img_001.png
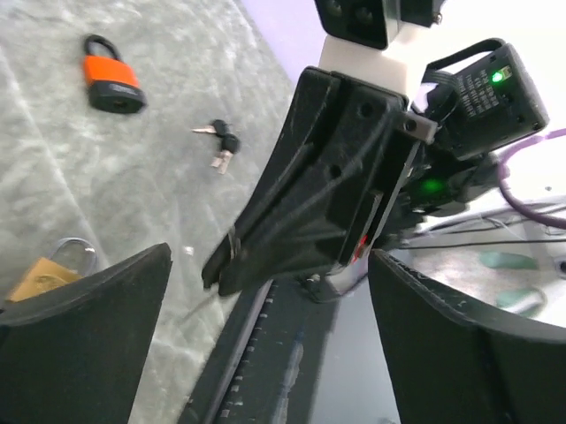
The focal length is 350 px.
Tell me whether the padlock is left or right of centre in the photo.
Left

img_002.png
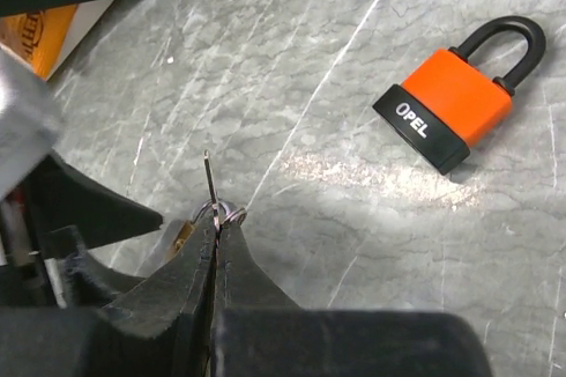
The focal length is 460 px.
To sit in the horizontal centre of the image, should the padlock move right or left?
Left

